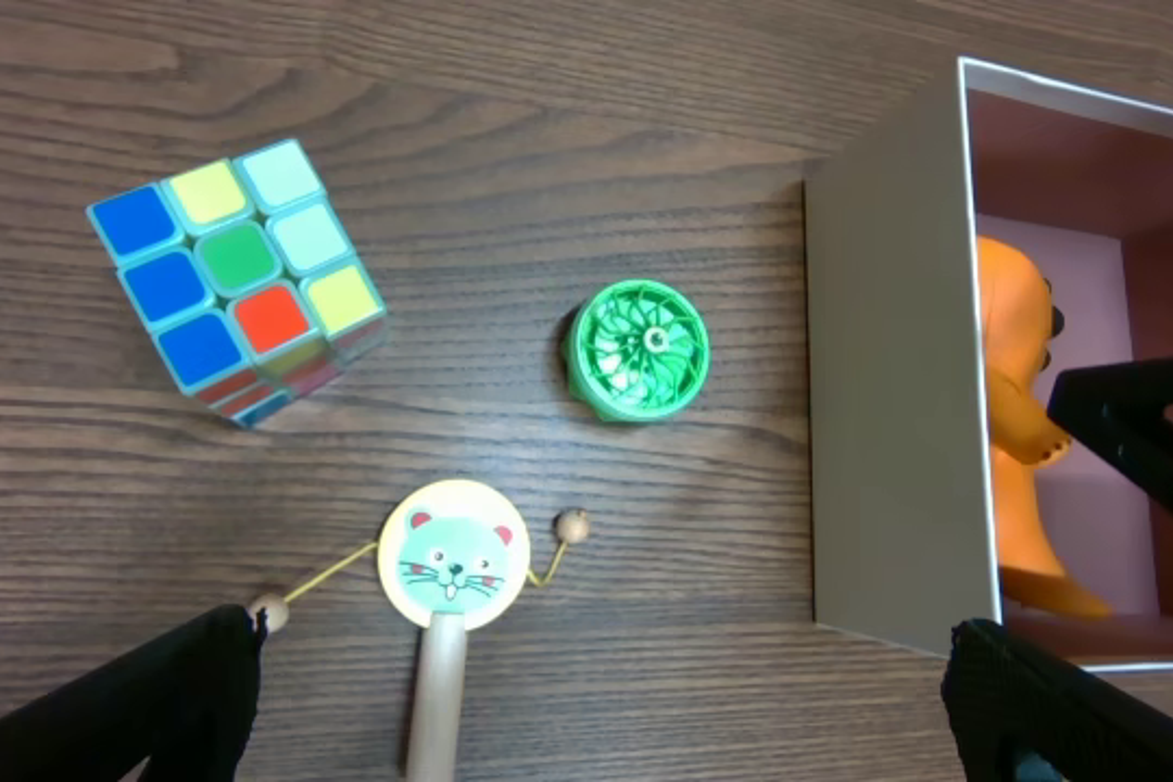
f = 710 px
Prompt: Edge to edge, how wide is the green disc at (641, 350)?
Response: Around 5.3 centimeters across.

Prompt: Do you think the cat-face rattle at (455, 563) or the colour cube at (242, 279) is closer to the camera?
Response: Pretty sure it's the colour cube.

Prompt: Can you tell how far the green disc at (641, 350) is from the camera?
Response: 25.3 centimeters or so.

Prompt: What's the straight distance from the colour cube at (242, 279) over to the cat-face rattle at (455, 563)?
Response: Roughly 11.0 centimeters in a straight line.

